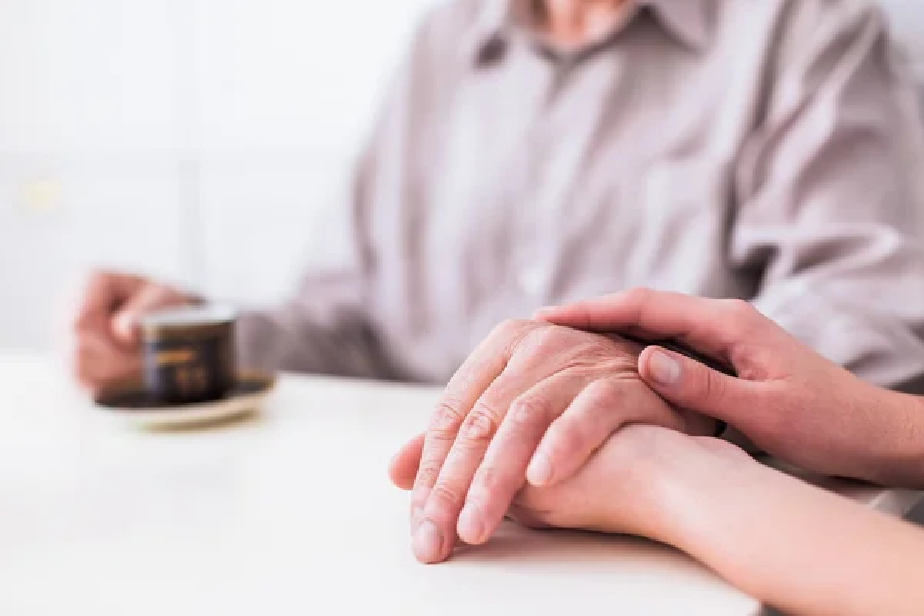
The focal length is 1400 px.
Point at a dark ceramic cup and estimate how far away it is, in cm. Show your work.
Position in the image: (188, 354)
Opposite edges: (171, 404), (207, 305)
Apparent span = sqrt((207 - 171)^2 + (404 - 305)^2) = 105 px
Physical span: about 8.2 cm
Depth = focal length * physical span / apparent span = 1400 * 8.2 / 105 = 109.3 cm
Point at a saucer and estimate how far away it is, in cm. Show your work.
Position in the image: (188, 413)
Opposite edges: (97, 407), (265, 398)
Apparent span = sqrt((265 - 97)^2 + (407 - 398)^2) = 168 px
Physical span: about 13.2 cm
Depth = focal length * physical span / apparent span = 1400 * 13.2 / 168 = 110.0 cm
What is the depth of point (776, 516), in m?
0.744
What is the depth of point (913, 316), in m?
1.069
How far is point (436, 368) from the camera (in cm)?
150.2
